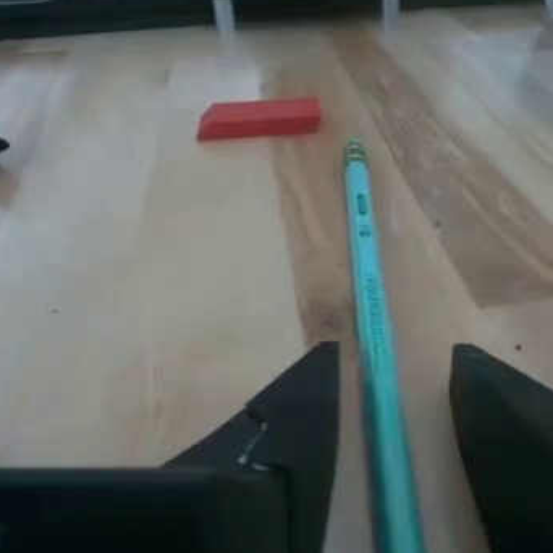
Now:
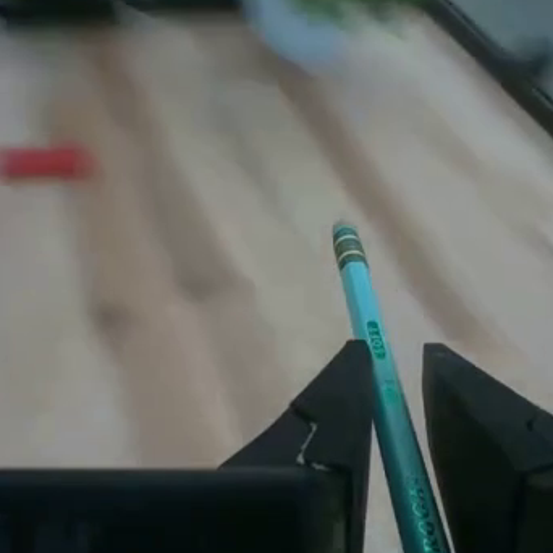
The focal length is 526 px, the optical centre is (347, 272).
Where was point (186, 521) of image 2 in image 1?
on the gripper
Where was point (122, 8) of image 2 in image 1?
out of view
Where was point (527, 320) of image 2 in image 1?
out of view
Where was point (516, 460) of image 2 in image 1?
on the gripper
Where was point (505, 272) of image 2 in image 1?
out of view
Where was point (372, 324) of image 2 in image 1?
moved
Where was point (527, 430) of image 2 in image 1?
on the gripper
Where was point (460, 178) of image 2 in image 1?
out of view
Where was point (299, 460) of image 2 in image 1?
on the gripper
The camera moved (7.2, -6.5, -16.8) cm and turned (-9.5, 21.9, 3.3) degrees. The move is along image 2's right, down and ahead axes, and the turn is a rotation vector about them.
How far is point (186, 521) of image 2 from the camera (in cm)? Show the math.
Same point in image 1: it moves with the camera, so can't triangulate
Depth by eye: about 3.6 cm
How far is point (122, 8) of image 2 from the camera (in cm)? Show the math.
Same point in image 1: out of view, so can't triangulate
Depth by eye: about 41.8 cm
